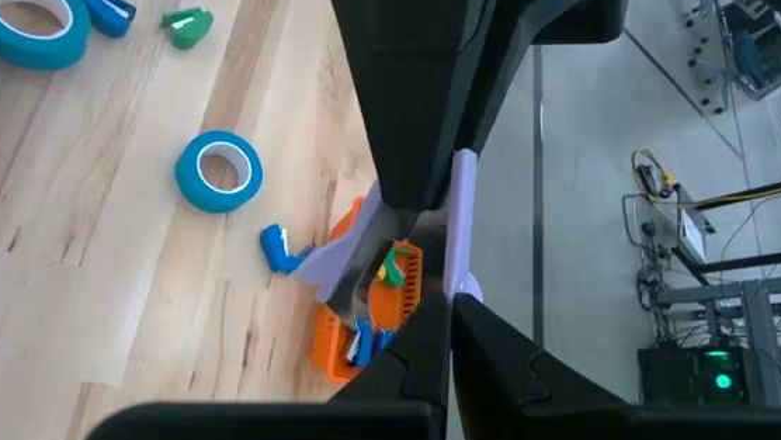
Looking at the frame, which way is the blue tape roll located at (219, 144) from the orange bin located at (392, 301), up or down? Answer in JSON.
Answer: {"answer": "up"}
When the blue tape roll is moved to the orange bin located at (392, 301), does it go right or left in the photo? Answer in JSON.
Answer: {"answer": "right"}
Assess: is the blue tape roll narrow enough for a finger spread of 1 in? Answer in JSON.
Answer: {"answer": false}
